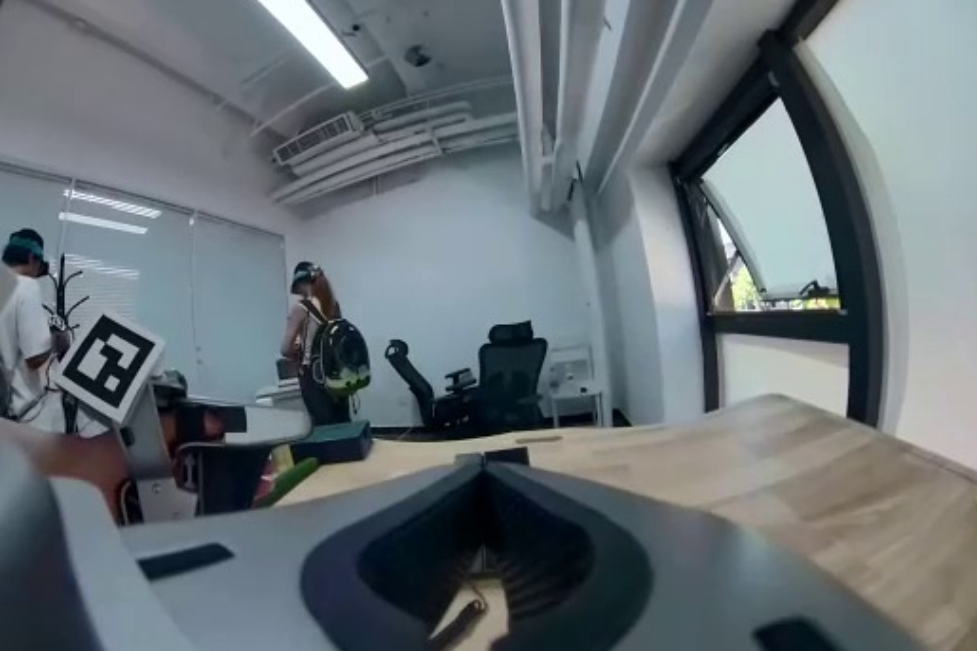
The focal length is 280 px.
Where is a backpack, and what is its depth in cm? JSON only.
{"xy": [338, 346], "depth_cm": 143.6}
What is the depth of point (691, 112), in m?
0.842
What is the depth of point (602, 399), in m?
1.958
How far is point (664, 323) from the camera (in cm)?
130.9
